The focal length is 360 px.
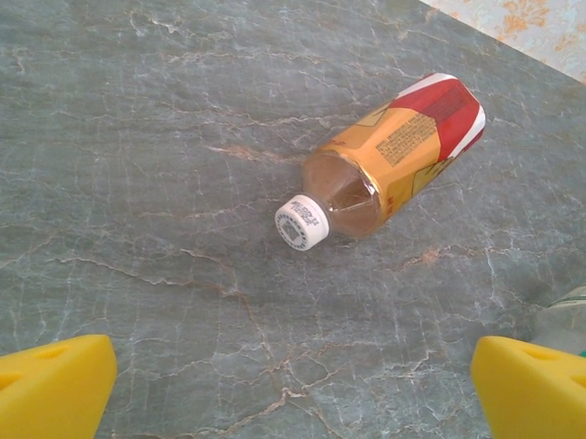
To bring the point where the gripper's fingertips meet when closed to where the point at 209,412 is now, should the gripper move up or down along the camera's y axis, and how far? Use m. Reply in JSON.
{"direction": "down", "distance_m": 0.067}

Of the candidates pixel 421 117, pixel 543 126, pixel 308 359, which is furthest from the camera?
pixel 543 126

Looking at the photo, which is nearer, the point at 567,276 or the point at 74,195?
the point at 74,195

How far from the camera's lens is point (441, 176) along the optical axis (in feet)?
1.056

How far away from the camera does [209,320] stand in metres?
0.208

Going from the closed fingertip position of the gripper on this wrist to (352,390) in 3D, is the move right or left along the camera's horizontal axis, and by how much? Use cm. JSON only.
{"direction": "right", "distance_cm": 3.8}

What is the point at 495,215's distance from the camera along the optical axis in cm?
32.5

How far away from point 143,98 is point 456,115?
22.2 centimetres

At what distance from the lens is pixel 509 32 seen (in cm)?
45.7

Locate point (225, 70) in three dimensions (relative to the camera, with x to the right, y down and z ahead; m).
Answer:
(-0.051, -0.121, 0.289)

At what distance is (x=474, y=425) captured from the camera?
23.5 centimetres

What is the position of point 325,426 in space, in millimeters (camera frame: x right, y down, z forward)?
(21, 118, 205)

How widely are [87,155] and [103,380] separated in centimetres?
17.5

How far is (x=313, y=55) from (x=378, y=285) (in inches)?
8.55

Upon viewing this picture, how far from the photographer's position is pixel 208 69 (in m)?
0.283

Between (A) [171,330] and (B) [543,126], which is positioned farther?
(B) [543,126]

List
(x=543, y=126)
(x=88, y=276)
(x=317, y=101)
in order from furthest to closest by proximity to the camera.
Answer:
(x=543, y=126) > (x=317, y=101) > (x=88, y=276)

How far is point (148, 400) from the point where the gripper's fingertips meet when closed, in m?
0.128

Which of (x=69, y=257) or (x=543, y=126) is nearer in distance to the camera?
(x=69, y=257)

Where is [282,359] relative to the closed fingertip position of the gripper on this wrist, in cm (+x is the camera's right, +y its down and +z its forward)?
(-0.5, 4.8, 11.9)

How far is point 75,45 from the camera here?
0.829ft

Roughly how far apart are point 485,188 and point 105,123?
323mm

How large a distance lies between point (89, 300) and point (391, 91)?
1.014 ft

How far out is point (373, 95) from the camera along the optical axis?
0.336 metres

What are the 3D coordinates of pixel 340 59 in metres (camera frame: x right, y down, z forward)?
(0.049, -0.153, 0.341)

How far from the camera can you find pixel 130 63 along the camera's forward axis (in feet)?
0.858

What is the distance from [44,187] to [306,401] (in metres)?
0.197
